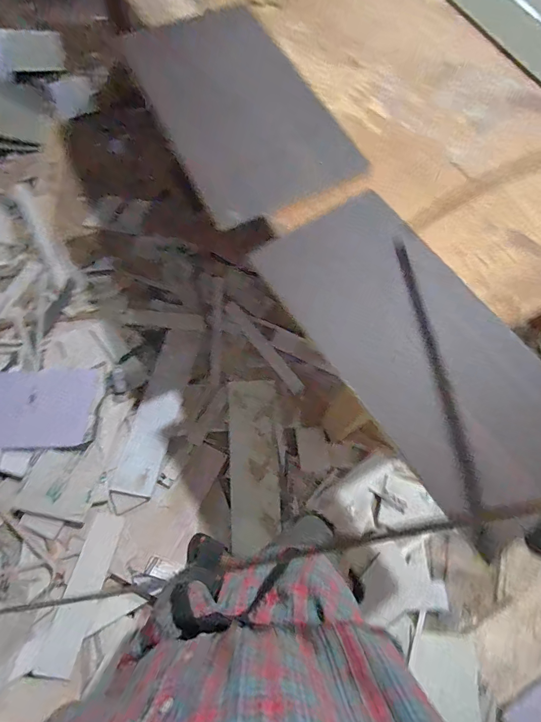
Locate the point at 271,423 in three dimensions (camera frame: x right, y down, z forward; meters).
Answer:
(0.005, 0.244, 1.431)

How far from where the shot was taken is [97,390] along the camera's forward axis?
1.470 m

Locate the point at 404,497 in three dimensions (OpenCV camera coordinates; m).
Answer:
(0.488, 0.497, 1.331)

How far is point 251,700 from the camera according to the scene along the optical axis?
10.11 inches

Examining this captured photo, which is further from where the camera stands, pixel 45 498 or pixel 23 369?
pixel 23 369

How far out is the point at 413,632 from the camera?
3.868 ft

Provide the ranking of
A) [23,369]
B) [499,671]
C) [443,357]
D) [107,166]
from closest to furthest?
[443,357]
[499,671]
[23,369]
[107,166]

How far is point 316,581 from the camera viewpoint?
50.3 centimetres

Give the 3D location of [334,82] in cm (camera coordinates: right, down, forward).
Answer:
(17.6, -77.0, 100.9)

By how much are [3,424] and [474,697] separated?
1.871m

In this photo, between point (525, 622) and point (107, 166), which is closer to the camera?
point (525, 622)

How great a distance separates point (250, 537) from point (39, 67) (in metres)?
2.638

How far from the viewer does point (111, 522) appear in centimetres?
123.8

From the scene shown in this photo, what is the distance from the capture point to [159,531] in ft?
4.159

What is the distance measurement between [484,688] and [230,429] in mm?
1184

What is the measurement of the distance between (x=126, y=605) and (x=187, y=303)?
112.4cm

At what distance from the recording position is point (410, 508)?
1307 millimetres

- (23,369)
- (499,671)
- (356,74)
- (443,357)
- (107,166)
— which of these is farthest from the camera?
(107,166)

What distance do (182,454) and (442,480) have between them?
3.095 ft

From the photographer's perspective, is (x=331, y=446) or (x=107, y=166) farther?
(x=107, y=166)

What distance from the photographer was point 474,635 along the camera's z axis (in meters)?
1.247

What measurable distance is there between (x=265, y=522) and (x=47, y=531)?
2.401ft

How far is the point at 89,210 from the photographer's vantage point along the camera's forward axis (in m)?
1.723
